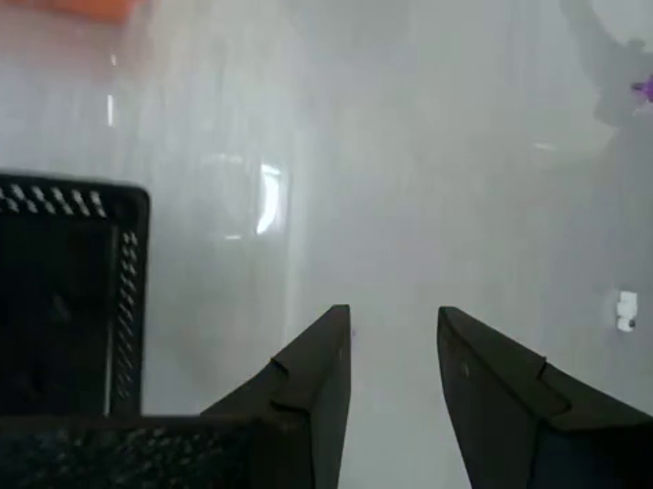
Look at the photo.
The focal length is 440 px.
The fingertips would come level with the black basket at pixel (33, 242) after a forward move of 0.10 m.
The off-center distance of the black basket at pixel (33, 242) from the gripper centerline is 0.17 m to the left.
